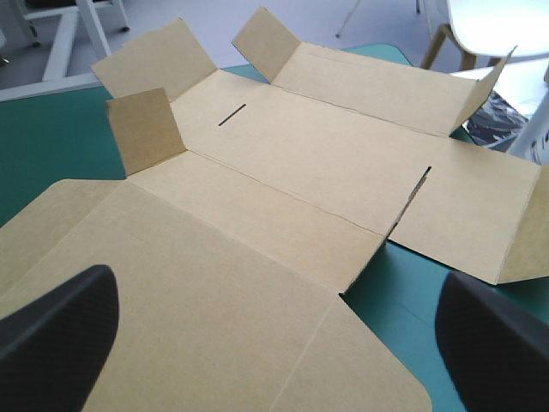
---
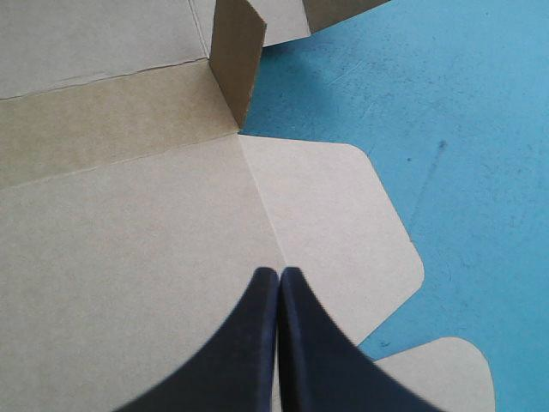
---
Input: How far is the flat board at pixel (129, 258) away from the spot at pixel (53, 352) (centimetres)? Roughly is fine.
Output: The distance is about 7 cm.
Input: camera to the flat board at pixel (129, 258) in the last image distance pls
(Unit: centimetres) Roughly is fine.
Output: 28 cm.
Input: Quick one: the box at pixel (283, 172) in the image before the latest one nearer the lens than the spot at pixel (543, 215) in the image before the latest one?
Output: no
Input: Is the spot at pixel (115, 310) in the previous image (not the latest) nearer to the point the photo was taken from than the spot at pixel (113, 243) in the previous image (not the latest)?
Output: yes
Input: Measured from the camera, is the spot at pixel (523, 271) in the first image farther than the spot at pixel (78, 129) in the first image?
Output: no
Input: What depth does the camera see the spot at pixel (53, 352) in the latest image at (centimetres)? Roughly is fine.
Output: I'd say 25 cm.
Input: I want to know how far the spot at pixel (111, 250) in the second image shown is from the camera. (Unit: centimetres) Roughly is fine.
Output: I'd estimate 29 cm.
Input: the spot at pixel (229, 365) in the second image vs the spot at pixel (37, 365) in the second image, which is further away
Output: The spot at pixel (37, 365) in the second image is farther.
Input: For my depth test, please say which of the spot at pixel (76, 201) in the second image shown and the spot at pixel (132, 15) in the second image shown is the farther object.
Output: The spot at pixel (132, 15) in the second image shown is the farther one.
